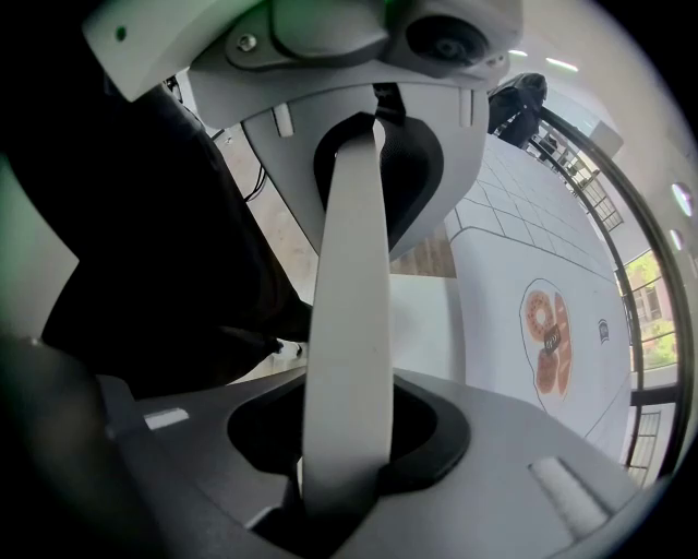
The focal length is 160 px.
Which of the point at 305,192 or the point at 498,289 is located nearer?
the point at 305,192

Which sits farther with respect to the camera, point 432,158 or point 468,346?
point 468,346

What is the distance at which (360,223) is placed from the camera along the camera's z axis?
0.200 ft

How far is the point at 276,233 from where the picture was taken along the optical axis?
3.432ft

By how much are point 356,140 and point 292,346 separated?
0.880 meters

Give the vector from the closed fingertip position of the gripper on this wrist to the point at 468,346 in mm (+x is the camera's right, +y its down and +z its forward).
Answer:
(127, 11, 32)

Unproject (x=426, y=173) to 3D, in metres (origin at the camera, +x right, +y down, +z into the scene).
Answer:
(0.036, -0.051, 0.064)

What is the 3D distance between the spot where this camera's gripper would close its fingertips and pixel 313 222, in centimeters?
8.9

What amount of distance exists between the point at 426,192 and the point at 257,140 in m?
0.077

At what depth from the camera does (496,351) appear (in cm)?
11.3

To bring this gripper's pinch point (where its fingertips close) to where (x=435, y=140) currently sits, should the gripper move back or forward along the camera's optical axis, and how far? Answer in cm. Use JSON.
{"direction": "back", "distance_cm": 5.7}

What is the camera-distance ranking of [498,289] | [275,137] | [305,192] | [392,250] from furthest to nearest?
1. [498,289]
2. [392,250]
3. [305,192]
4. [275,137]

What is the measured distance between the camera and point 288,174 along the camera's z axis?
0.062m

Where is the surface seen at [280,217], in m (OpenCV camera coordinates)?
(-0.492, -0.466, 1.089)

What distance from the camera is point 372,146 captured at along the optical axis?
0.077 metres

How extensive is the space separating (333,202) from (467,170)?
6.4 cm

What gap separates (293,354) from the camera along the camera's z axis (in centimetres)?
77.7

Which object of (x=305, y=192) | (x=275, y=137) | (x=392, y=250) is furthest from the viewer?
(x=392, y=250)

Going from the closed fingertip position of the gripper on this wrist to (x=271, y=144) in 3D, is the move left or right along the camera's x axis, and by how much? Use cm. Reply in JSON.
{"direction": "left", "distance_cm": 2.4}

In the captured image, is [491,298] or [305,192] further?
[491,298]

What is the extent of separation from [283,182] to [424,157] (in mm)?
65

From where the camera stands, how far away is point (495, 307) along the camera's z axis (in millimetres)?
127

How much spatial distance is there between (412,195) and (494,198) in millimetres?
232

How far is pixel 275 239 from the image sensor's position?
3.371 ft

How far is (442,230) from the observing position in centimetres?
106.7

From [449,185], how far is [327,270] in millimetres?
69

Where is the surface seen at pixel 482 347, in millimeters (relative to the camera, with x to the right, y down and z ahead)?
(126, 61, 125)
